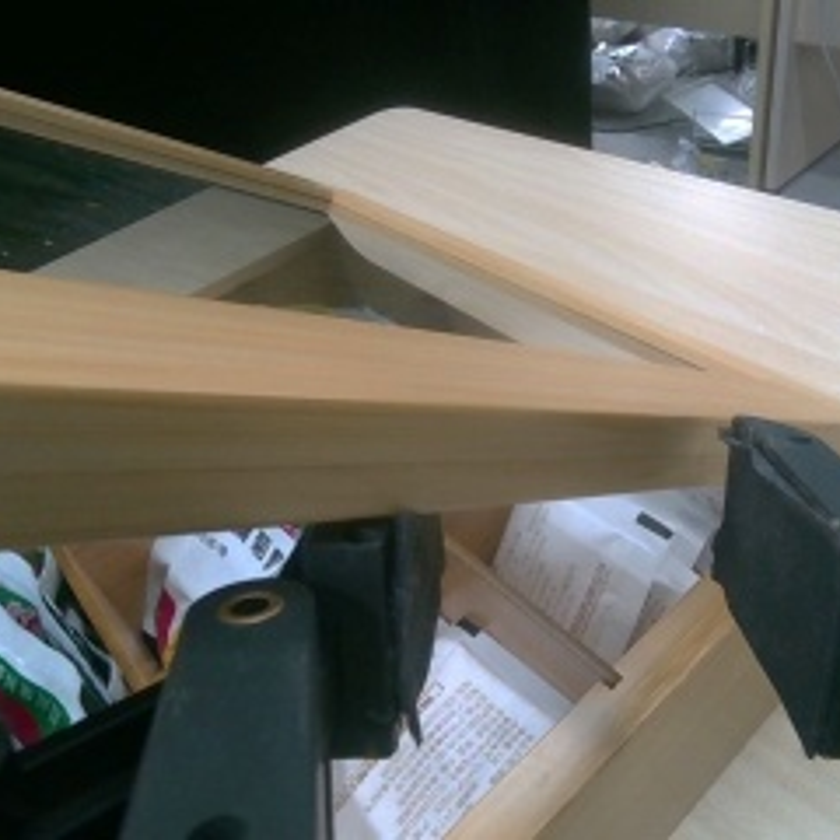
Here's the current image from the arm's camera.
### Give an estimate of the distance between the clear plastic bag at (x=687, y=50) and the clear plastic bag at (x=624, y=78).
about 22.6 cm

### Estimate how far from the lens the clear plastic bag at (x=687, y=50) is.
about 208.3 cm

